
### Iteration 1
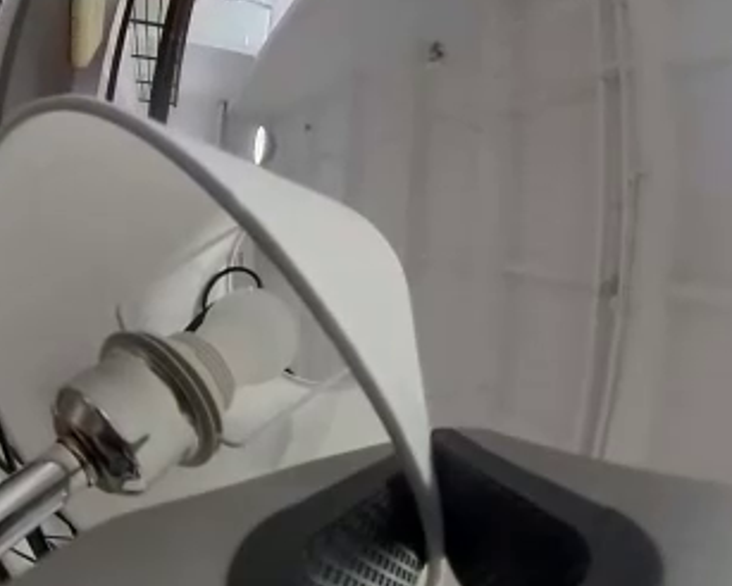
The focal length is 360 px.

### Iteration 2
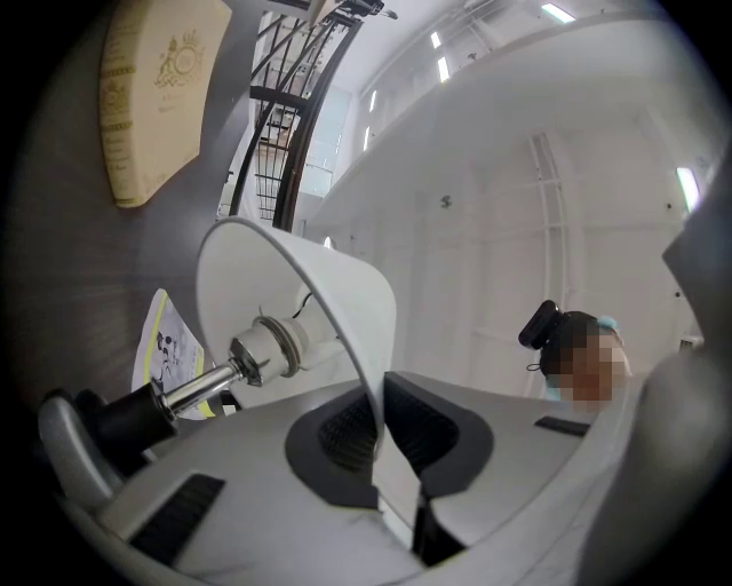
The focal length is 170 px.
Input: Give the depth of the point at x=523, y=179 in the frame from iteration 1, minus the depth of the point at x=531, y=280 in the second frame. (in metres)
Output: 0.93 m
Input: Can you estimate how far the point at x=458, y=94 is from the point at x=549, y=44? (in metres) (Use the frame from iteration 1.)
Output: 0.95 m
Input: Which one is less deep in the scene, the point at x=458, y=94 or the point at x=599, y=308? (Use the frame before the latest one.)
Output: the point at x=599, y=308
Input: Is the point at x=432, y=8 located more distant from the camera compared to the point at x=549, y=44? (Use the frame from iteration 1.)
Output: yes
